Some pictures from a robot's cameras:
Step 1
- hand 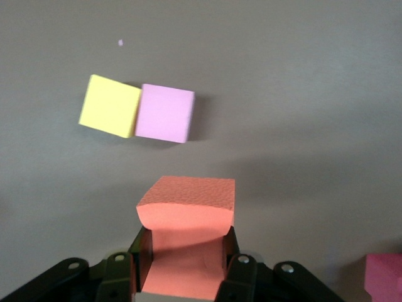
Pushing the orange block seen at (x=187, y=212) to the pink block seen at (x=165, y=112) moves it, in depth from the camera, farther
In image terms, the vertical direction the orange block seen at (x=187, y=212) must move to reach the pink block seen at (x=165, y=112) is up.
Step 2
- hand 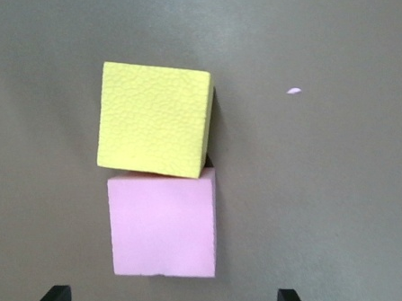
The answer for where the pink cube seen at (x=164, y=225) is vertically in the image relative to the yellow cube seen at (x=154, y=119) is down.
